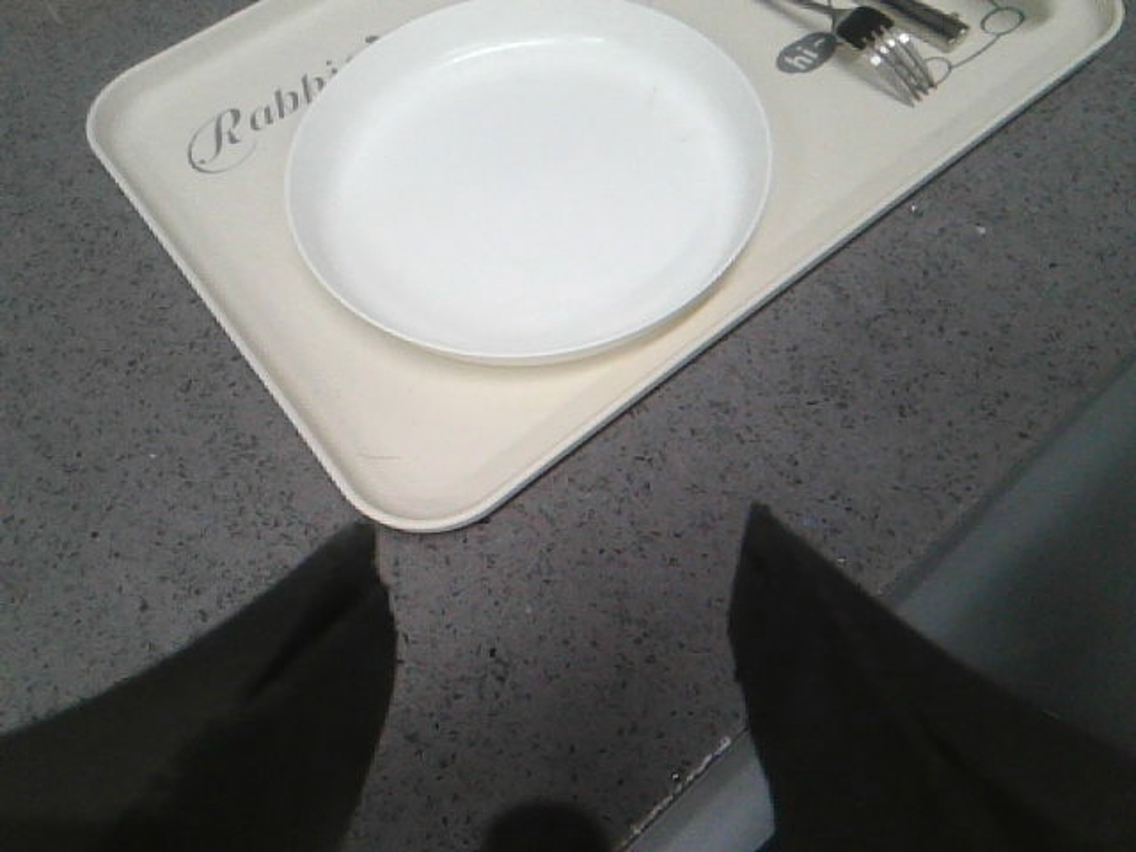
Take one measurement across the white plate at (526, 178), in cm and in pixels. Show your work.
Actual size: about 18.1 cm
Edge pixels: (288, 181), (769, 181)
Size in the image = 769 - 288 = 481 px
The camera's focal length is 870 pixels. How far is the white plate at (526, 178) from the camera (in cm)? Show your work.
Distance from the camera = focal length * actual size / size in the image = 870 * 18.1 / 481 = 32.7 cm
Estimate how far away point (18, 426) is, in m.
0.310
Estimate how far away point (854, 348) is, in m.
0.303
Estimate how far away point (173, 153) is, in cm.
36.9
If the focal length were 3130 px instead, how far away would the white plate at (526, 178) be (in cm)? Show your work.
Distance from the camera = focal length * actual size / size in the image = 3130 * 18.1 / 481 = 117.8 cm
